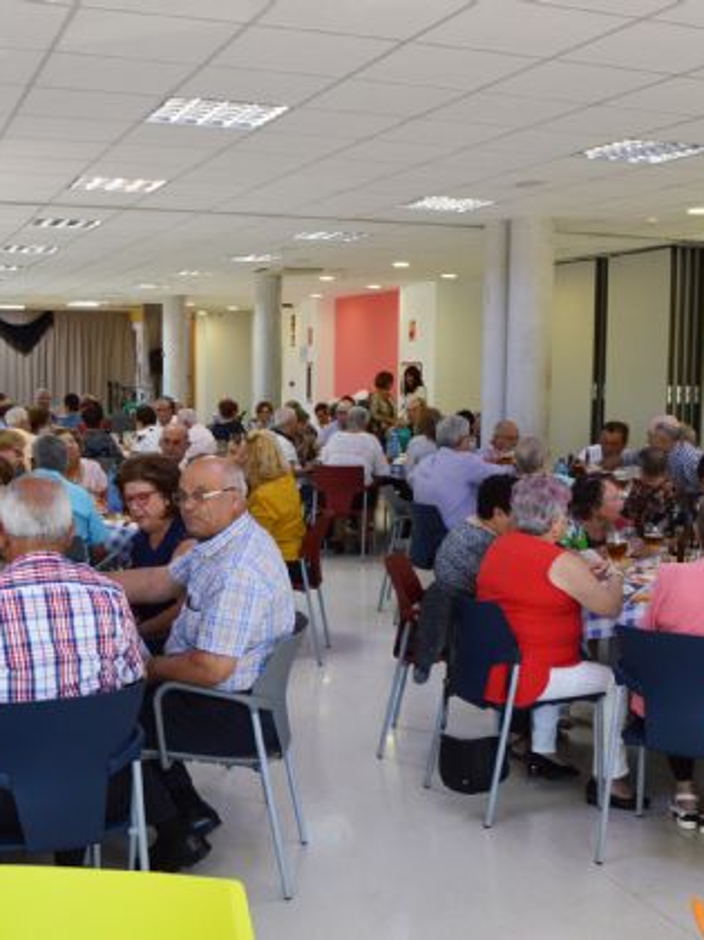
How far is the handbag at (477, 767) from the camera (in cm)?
447.3
